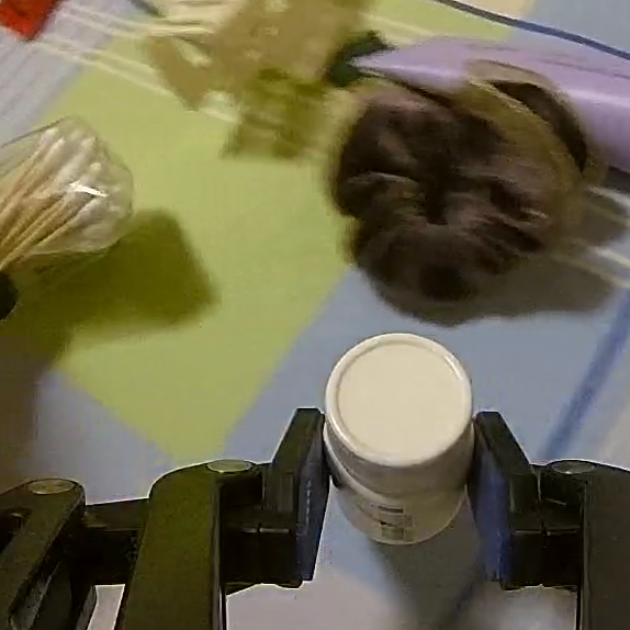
width of the small white-capped bottle ... 2 cm
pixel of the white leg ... not visible
